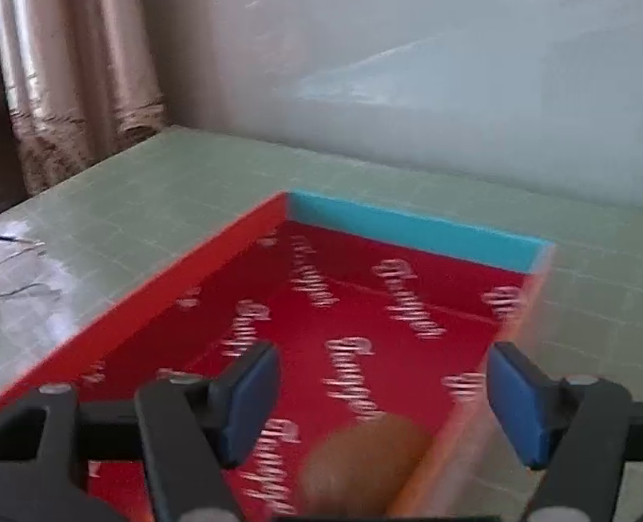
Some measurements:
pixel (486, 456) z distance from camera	25.0cm
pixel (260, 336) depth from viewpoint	33.8cm
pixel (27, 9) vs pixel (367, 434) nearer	Pixel (367, 434)
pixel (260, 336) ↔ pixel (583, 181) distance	29.8cm
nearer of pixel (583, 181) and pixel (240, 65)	Pixel (583, 181)
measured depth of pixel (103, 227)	48.1cm
